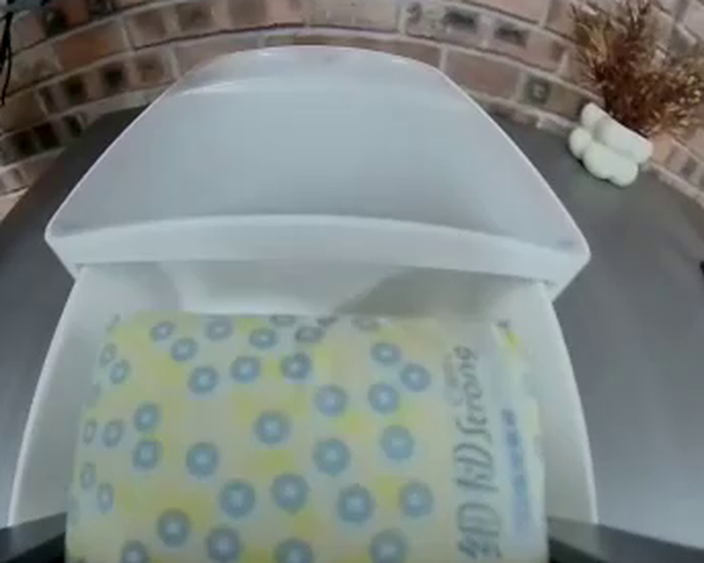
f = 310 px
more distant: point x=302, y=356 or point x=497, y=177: point x=497, y=177
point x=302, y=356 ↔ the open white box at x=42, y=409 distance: 8.0 cm
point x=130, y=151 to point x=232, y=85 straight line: 8.7 cm
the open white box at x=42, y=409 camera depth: 5.7 cm
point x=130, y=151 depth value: 12.5 cm
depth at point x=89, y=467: 4.5 cm
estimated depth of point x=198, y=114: 15.4 cm
